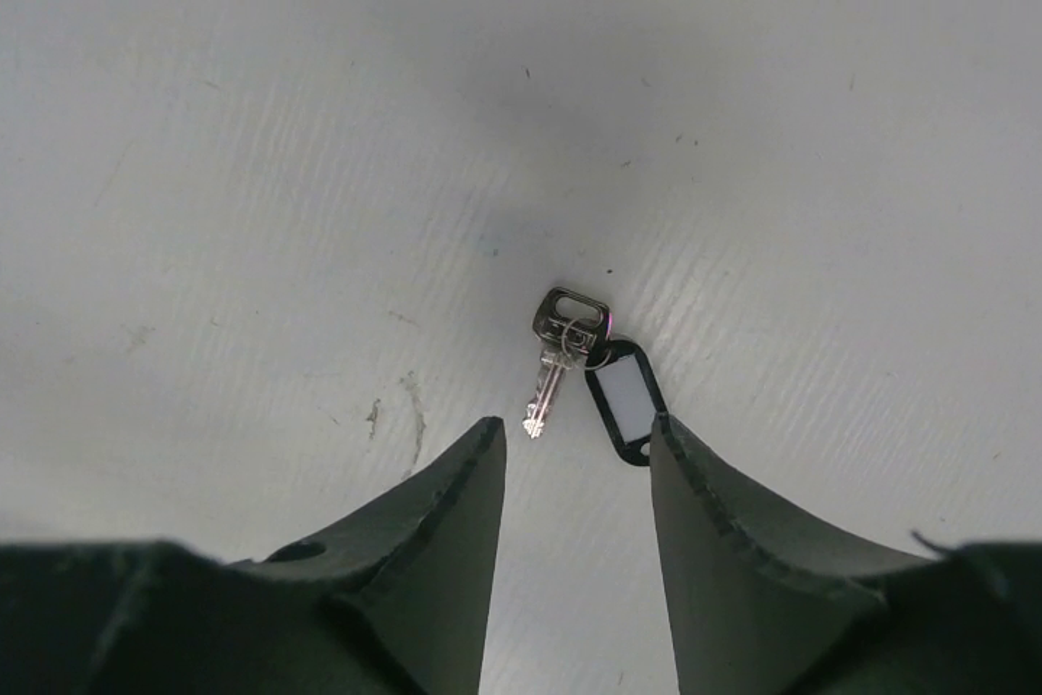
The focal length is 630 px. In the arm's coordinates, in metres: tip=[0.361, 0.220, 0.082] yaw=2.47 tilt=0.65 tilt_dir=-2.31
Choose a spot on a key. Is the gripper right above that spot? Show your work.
Key: pixel (573, 336)
Where the gripper would land: (568, 362)
Offset right in the picture ~ 0.002 m
Offset up in the picture ~ 0.009 m
Picture right, in the arm's axes = (cos(yaw), sin(yaw)) = (cos(2.47), sin(2.47)) = (-0.783, 0.622)
Picture up, in the arm's axes = (-sin(yaw), cos(yaw)) = (-0.622, -0.783)
Move = offset right * picture right + offset up * picture up = 0.002 * (-0.783, 0.622) + 0.009 * (-0.622, -0.783) = (-0.007, -0.006) m
Target = tip + move = (0.361, 0.220) + (-0.007, -0.006) = (0.354, 0.214) m
Length of the move = sqrt((-0.007)**2 + (-0.006)**2) = 0.009 m
Lined up (within 0.02 m)? 0.009 < 0.02, so yes
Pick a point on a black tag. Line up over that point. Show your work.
Black tag: pixel (620, 377)
Where the gripper would land: (568, 362)
Offset right in the picture ~ 0.017 m
Offset up in the picture ~ -0.006 m
Picture right, in the arm's axes = (cos(yaw), sin(yaw)) = (cos(2.47), sin(2.47)) = (-0.783, 0.622)
Picture up, in the arm's axes = (-sin(yaw), cos(yaw)) = (-0.622, -0.783)
Move = offset right * picture right + offset up * picture up = 0.017 * (-0.783, 0.622) + (-0.006) * (-0.622, -0.783) = (-0.010, 0.015) m
Target = tip + move = (0.361, 0.220) + (-0.010, 0.015) = (0.351, 0.235) m
Length of the move = sqrt((-0.010)**2 + 0.015**2) = 0.018 m
Lined up already (within 0.02 m)? 0.018 < 0.02, so yes
